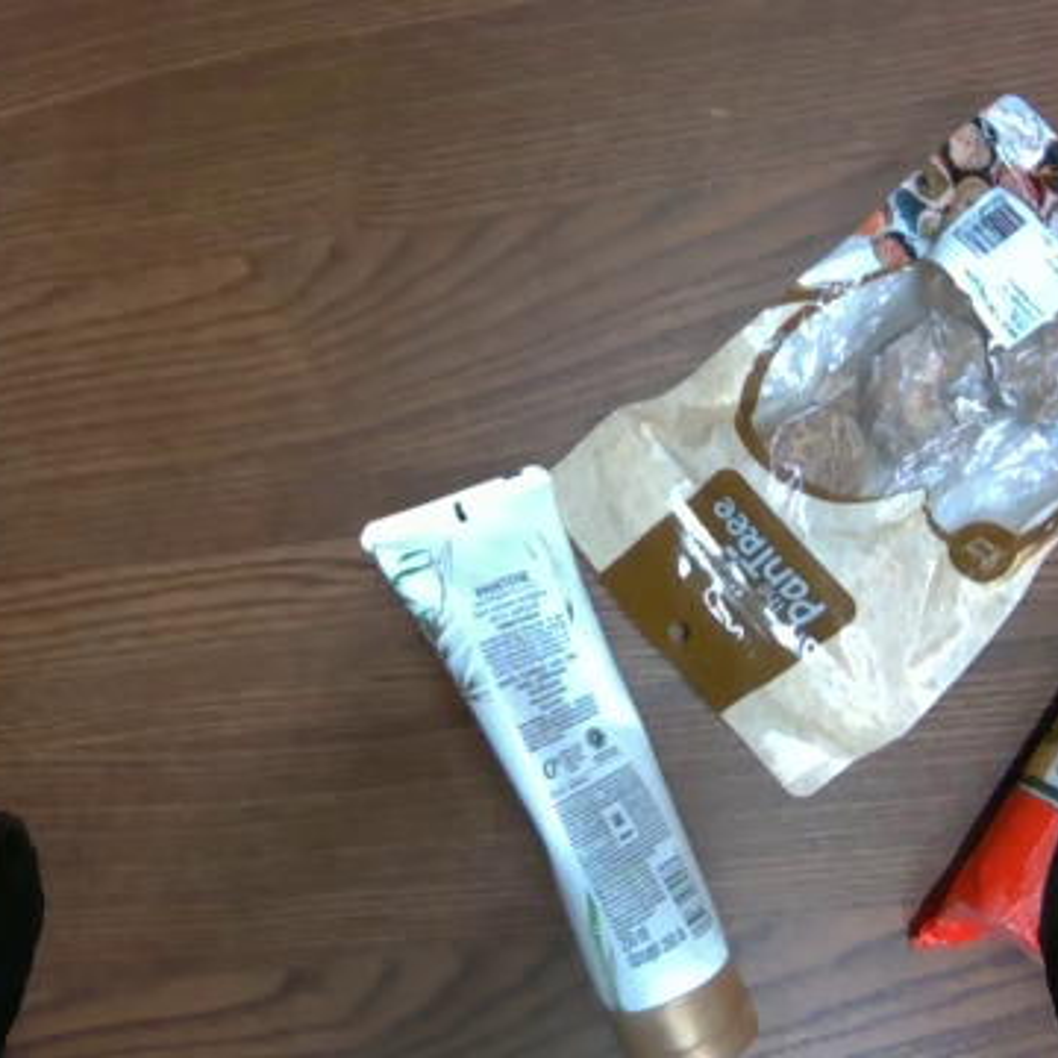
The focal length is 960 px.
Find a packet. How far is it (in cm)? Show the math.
Location: (821, 509)
Opposite edges: (783, 302), (1025, 587)
Apparent span = sqrt((1025 - 783)^2 + (587 - 302)^2) = 374 px
Actual span ≈ 13.3 cm
Distance from the camera = focal length * actual span / apparent span = 960 * 13.3 / 374 = 34.1 cm
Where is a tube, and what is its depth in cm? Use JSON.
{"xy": [474, 556], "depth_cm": 34.5}
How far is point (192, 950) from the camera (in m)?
0.369
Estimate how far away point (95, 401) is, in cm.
39.5
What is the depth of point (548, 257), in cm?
38.5
